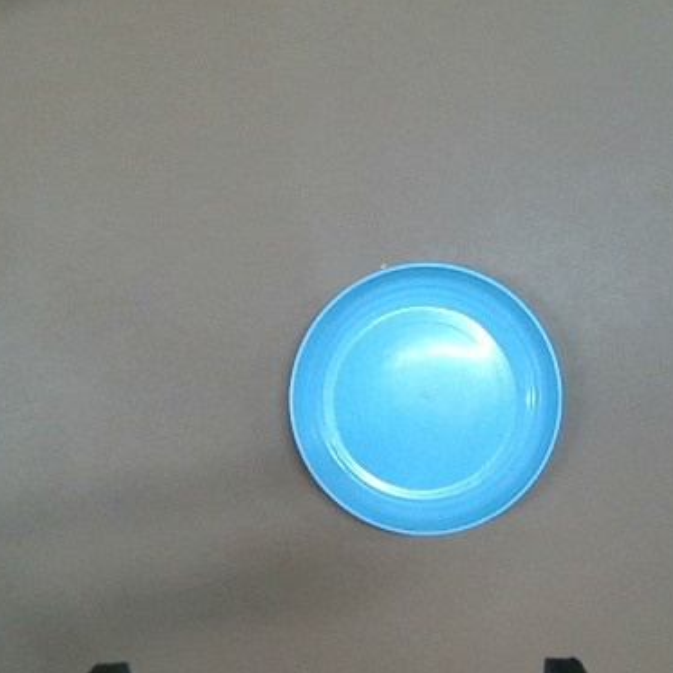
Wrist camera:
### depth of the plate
about 518 millimetres

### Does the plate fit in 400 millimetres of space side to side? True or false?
true

